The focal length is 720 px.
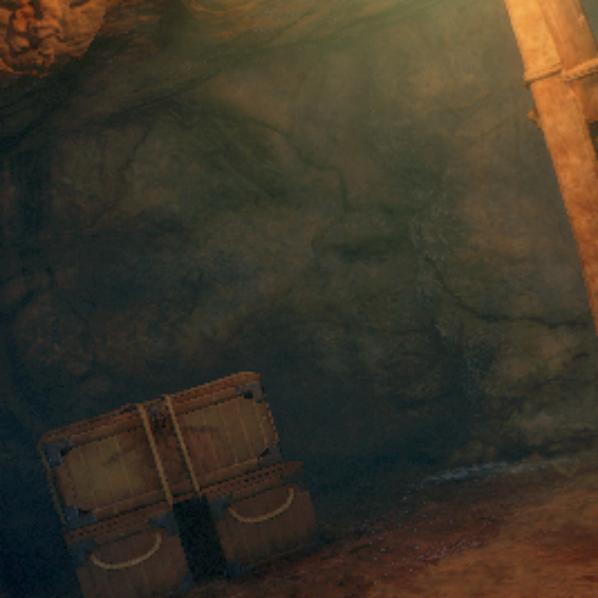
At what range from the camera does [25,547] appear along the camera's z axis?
331 inches

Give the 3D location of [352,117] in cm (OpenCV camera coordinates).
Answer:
(56, -215, 964)

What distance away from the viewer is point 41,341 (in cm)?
979

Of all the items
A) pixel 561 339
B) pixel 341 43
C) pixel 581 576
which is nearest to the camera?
pixel 581 576

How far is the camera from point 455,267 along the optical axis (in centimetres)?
914

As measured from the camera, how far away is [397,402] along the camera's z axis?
33.9ft

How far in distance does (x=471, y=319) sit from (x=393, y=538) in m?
3.70

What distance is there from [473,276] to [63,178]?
515 centimetres

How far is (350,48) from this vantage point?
9.13 metres

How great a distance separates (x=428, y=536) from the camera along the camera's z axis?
602 cm

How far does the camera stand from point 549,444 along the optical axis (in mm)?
8367

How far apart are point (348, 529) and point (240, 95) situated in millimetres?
5279

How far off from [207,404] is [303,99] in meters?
4.49

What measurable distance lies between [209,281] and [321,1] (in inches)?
164

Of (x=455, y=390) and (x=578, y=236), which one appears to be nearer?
(x=578, y=236)

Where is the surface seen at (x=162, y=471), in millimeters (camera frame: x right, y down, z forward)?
(-1191, 1511, 6017)

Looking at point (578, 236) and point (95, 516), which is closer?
point (578, 236)

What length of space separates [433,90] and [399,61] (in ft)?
1.62

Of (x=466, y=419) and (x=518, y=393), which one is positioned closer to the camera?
(x=518, y=393)

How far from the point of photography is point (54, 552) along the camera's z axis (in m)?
8.45

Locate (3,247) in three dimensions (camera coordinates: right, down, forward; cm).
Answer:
(-396, -69, 924)

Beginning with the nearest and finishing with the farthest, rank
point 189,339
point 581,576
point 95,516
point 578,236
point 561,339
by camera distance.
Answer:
point 581,576 → point 578,236 → point 95,516 → point 561,339 → point 189,339

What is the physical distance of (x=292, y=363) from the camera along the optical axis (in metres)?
10.7
